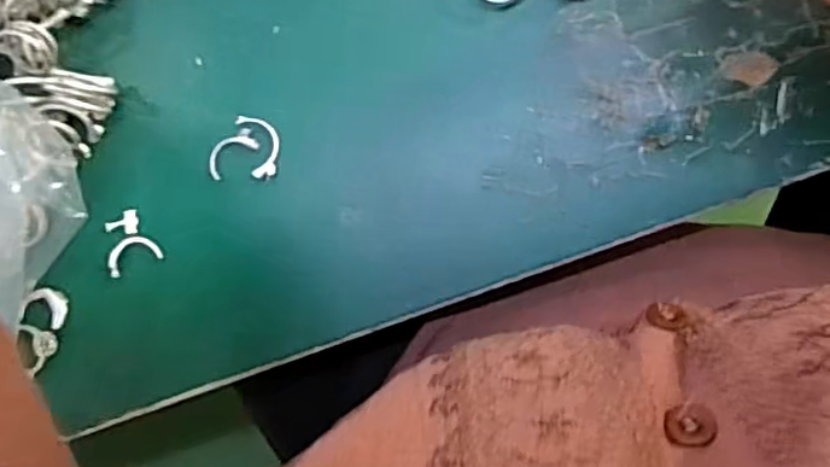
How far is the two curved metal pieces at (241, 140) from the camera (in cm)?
31.2
